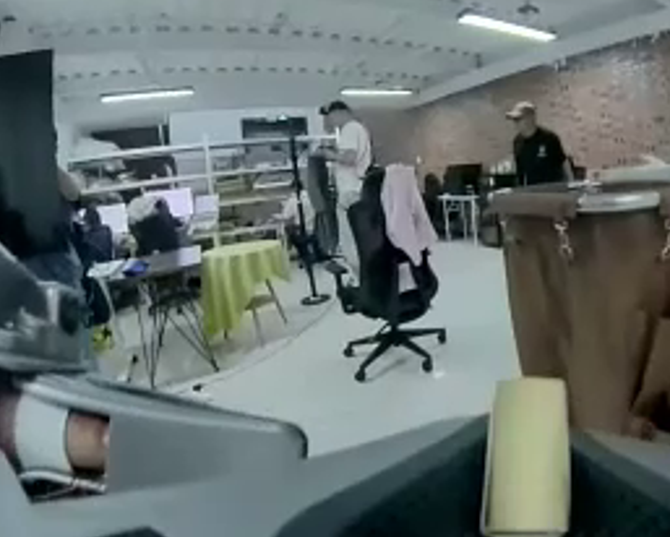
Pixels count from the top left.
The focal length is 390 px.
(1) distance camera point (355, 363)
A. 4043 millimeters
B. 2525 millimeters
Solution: B
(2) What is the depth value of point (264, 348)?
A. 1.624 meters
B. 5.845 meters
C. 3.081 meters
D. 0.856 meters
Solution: C
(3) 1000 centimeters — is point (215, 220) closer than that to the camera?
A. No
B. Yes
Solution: B
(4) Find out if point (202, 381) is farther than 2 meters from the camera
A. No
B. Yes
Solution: B
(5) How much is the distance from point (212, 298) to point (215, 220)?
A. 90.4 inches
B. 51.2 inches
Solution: A
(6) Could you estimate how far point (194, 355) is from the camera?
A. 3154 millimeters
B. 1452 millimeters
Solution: A
